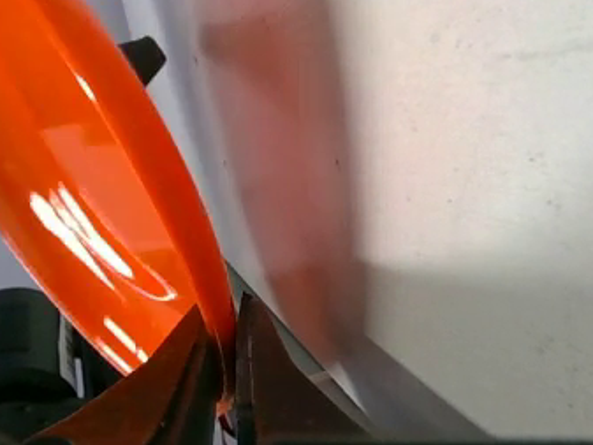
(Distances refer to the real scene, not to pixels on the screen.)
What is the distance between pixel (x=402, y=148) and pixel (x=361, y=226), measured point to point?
about 2.9 centimetres
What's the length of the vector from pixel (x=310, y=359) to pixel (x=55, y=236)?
about 7.9 centimetres
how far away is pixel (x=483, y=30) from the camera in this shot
about 6.6 centimetres
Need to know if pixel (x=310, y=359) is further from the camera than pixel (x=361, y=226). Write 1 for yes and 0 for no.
1
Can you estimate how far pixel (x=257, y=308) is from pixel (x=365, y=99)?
about 5.2 centimetres
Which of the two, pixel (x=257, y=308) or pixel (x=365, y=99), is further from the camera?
pixel (x=257, y=308)
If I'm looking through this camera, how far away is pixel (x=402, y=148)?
about 9.2 centimetres
